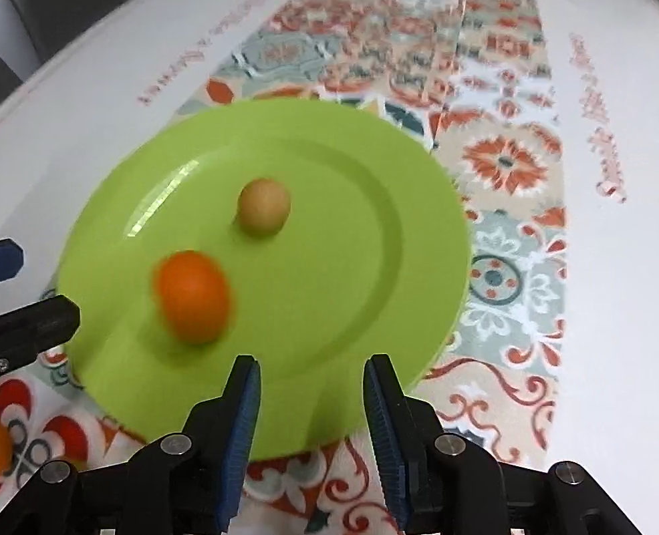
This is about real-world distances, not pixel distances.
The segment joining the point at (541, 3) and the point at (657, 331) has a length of 45.9 cm.
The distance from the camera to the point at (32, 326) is 11.2 cm.
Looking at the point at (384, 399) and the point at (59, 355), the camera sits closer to the point at (384, 399).
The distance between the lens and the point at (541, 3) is 41.1 cm.
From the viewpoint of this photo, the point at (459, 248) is 19.0 cm away.
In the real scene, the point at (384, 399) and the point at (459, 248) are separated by 11.3 cm, point to point.
